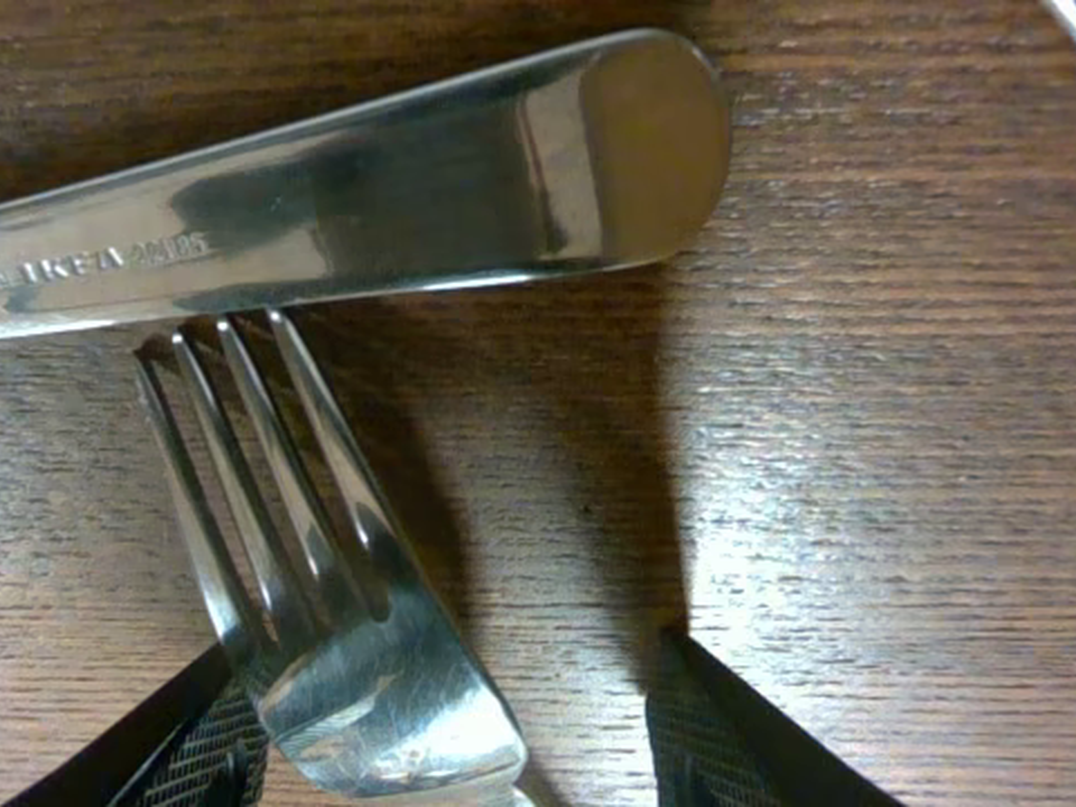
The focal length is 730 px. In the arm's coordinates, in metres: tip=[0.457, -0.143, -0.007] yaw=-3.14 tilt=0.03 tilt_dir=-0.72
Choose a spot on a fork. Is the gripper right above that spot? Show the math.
Fork: at (382, 709)
Spot straight below the gripper: (451, 667)
Offset right in the picture ≈ -0.007 m
Offset up in the picture ≈ 0.005 m, after correcting for the viewing angle (in raw pixels, the point is below the landing spot)
Picture right, in the arm's axes = (cos(yaw), sin(yaw)) = (cos(-3.14), sin(-3.14)) = (-1.000, -0.002)
Picture up, in the arm's axes = (-sin(yaw), cos(yaw)) = (0.002, -1.000)
Move = offset right * picture right + offset up * picture up = -0.007 * (-1.000, -0.002) + 0.005 * (0.002, -1.000) = (0.007, -0.005) m
Target = tip + move = (0.457, -0.143) + (0.007, -0.005) = (0.464, -0.148) m
Length of the move = sqrt(0.007^2 + (-0.005)^2) = 0.009 m
Lined up (within 0.02 m)? 0.009 < 0.02, so yes
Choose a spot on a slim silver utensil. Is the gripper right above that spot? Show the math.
Slim silver utensil: at (536, 169)
Spot straight below the gripper: (451, 667)
Offset right in the picture ≈ 0.007 m
Offset up in the picture ≈ 0.063 m
Picture right, in the arm's axes = (cos(yaw), sin(yaw)) = (cos(-3.14), sin(-3.14)) = (-1.000, -0.002)
Picture up, in the arm's axes = (-sin(yaw), cos(yaw)) = (0.002, -1.000)
Move = offset right * picture right + offset up * picture up = 0.007 * (-1.000, -0.002) + 0.063 * (0.002, -1.000) = (-0.007, -0.063) m
Target = tip + move = (0.457, -0.143) + (-0.007, -0.063) = (0.450, -0.206) m
Length of the move = sqrt((-0.007)^2 + (-0.063)^2) = 0.063 m
Lined up (within 0.02 m)? 0.063 >= 0.02, so no
